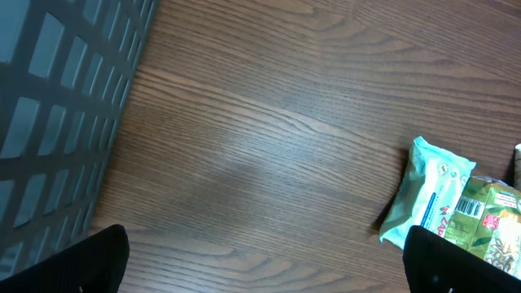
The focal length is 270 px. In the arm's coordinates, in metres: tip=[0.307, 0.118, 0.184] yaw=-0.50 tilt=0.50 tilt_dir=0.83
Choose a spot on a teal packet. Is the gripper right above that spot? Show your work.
Teal packet: at (438, 170)
Spot straight below the gripper: (237, 182)
Offset right in the image ≈ 0.212 m
Offset up in the image ≈ 0.016 m
Image right, in the arm's axes = (cos(yaw), sin(yaw)) = (cos(-0.50), sin(-0.50)) = (0.878, -0.479)
Image up, in the arm's axes = (-sin(yaw), cos(yaw)) = (0.479, 0.878)
Move = offset right × image right + offset up × image up = 0.212 × (0.878, -0.479) + 0.016 × (0.479, 0.878) = (0.194, -0.087) m
Target = tip + move = (0.307, 0.118) + (0.194, -0.087) = (0.501, 0.031) m
Distance to move = √(0.194² + (-0.087)²) = 0.213 m
Lined up (within 0.02 m)? 0.213 ≥ 0.02, so no
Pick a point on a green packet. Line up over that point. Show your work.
Green packet: at (483, 229)
Spot straight below the gripper: (237, 182)
Offset right in the image ≈ 0.273 m
Offset up in the image ≈ -0.049 m
Image right, in the arm's axes = (cos(yaw), sin(yaw)) = (cos(-0.50), sin(-0.50)) = (0.878, -0.479)
Image up, in the arm's axes = (-sin(yaw), cos(yaw)) = (0.479, 0.878)
Move = offset right × image right + offset up × image up = 0.273 × (0.878, -0.479) + (-0.049) × (0.479, 0.878) = (0.216, -0.174) m
Target = tip + move = (0.307, 0.118) + (0.216, -0.174) = (0.523, -0.056) m
Distance to move = √(0.216² + (-0.174)²) = 0.277 m
Lined up before moving (within 0.02 m)? 0.277 ≥ 0.02, so no
